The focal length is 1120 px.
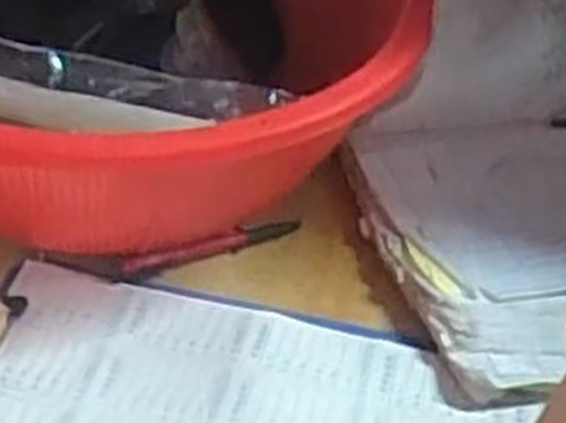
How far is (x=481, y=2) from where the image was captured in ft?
2.331

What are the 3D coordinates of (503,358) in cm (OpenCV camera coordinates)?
(11.8, 7.9, 62.0)

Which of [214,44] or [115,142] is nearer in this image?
[115,142]

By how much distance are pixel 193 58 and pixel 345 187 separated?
0.448ft

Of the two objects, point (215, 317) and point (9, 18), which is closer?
point (215, 317)

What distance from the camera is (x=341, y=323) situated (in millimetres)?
653

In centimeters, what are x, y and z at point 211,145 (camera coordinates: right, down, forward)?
(-3.5, -3.3, 55.5)

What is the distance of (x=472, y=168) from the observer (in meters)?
0.773

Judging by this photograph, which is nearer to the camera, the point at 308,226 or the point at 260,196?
the point at 260,196

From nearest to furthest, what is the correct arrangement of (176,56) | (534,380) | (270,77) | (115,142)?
(115,142) < (534,380) < (176,56) < (270,77)

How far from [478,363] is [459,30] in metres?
0.201

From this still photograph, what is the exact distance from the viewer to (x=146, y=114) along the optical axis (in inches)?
25.75

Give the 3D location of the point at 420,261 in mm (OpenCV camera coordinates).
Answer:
(82, 30, 680)

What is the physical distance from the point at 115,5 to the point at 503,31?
0.807 feet

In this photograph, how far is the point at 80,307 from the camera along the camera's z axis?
63.9 cm

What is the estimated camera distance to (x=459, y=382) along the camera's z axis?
2.023ft

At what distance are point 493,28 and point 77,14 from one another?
26.6cm

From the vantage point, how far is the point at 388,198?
2.446 ft

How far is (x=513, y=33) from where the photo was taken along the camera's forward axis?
0.725 m

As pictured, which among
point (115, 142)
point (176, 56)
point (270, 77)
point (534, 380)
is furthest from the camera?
point (270, 77)

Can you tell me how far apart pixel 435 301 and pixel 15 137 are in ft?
0.863

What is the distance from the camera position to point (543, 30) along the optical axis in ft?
2.448
